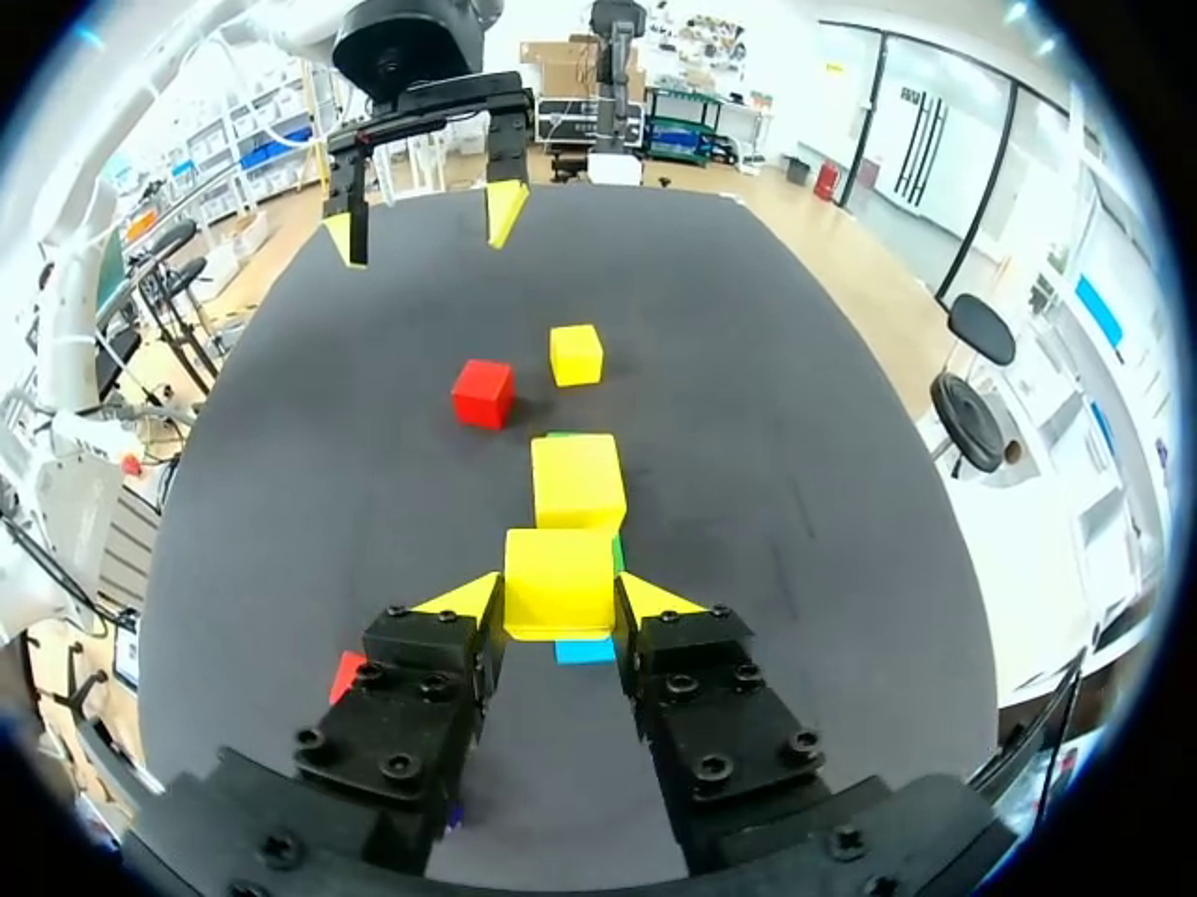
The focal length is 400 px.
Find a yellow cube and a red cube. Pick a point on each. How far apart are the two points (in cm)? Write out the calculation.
Yellow cube: at (558, 570), depth: about 9.9 cm
Red cube: at (483, 391), depth: about 23.3 cm
Gap in the image plane: about 7.9 cm
Depth gap = 23.3 - 9.9 = 13.4 cm
Straight-line distance = sqrt(gap in the image plane^2 + depth gap^2) = sqrt(7.9^2 + 13.4^2) = 15.6 cm
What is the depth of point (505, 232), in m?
0.19
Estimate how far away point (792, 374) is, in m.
0.29
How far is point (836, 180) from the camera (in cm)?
288.6
